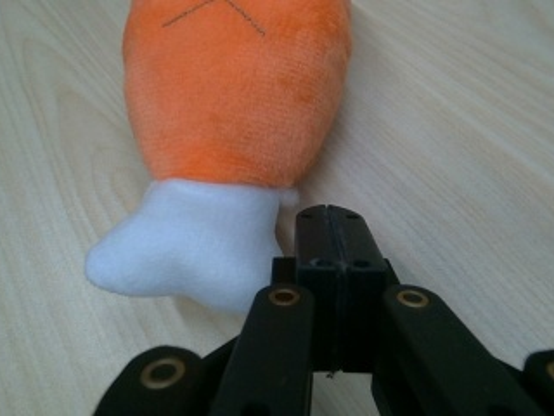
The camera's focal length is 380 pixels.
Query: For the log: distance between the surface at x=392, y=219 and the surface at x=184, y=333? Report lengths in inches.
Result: About 3.1 in, straight-line.
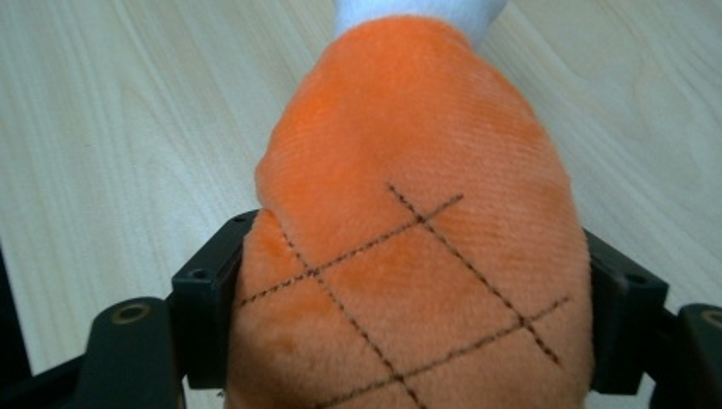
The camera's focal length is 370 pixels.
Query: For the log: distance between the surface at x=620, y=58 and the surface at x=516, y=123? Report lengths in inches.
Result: About 4.6 in, straight-line.
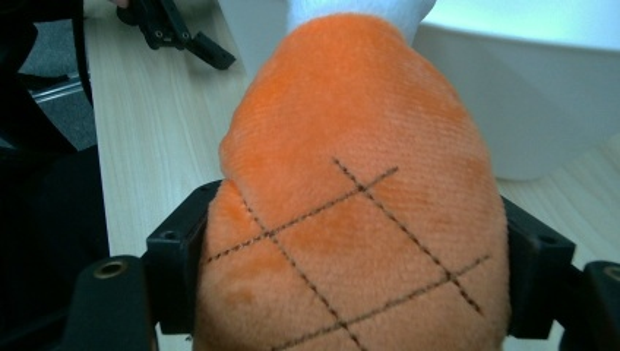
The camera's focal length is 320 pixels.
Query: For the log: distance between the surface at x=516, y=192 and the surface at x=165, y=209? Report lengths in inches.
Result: About 11.2 in, straight-line.
